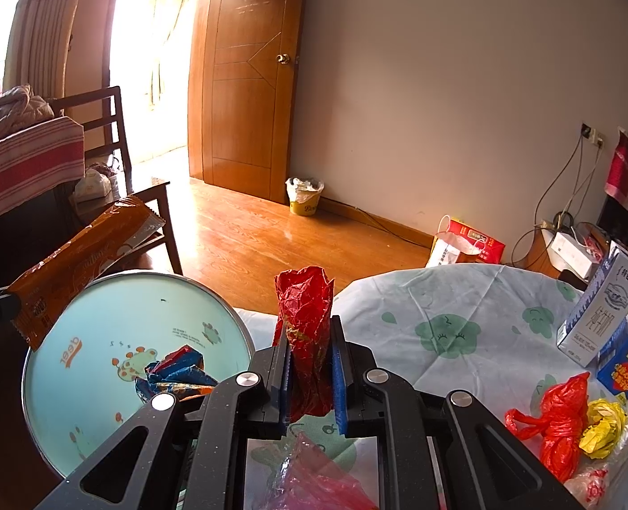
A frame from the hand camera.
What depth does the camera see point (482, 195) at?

1.294 m

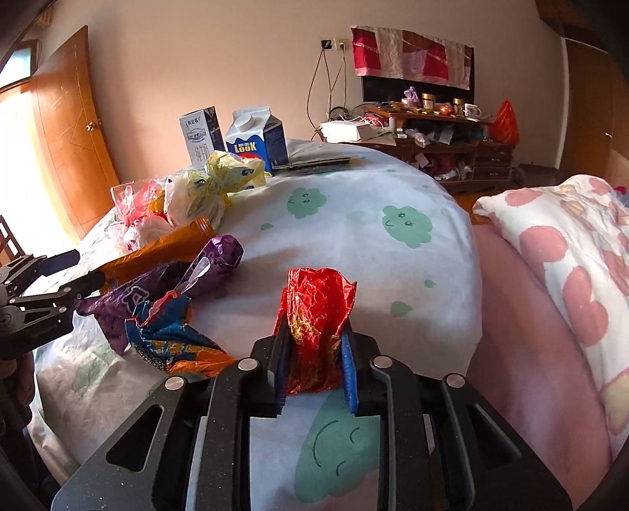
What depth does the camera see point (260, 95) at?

1.320 m

